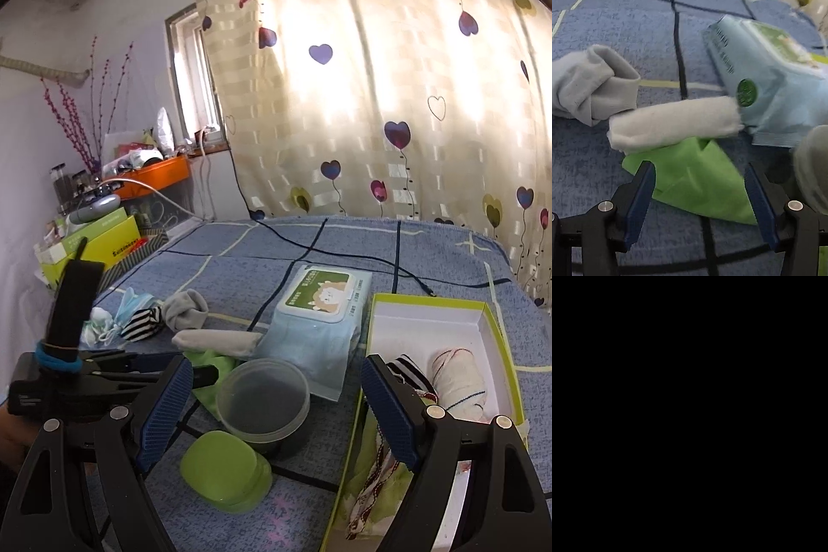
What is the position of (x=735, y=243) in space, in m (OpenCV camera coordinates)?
(0.031, 0.076, 0.130)

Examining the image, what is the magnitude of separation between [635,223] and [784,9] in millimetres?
541

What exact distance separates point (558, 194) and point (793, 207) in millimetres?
141

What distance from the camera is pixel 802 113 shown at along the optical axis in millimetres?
148

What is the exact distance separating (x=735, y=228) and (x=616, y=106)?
11.7 cm

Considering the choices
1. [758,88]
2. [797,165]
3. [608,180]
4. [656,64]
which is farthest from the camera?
[656,64]

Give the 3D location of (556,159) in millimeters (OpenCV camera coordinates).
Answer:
(-100, 19, 131)

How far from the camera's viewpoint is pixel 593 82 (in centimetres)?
12.2

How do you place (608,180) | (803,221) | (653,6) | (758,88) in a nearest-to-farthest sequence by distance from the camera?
(803,221) → (608,180) → (758,88) → (653,6)

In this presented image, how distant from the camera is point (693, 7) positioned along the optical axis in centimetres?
30.7

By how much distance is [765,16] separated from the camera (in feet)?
1.185

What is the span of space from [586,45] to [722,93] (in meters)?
0.164

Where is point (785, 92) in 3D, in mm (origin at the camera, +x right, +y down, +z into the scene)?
(71, -32, 138)

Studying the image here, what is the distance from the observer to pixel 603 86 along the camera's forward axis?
0.128 m

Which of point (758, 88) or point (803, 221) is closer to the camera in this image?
point (803, 221)

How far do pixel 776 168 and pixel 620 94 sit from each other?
13.8cm

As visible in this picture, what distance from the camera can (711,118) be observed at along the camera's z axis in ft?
0.487

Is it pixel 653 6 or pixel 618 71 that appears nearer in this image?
pixel 618 71

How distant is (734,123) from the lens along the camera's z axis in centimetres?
15.3

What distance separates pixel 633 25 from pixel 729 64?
144 mm

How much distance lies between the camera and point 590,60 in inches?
4.93

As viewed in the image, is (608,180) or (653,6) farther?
(653,6)

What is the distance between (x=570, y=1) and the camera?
0.247 metres
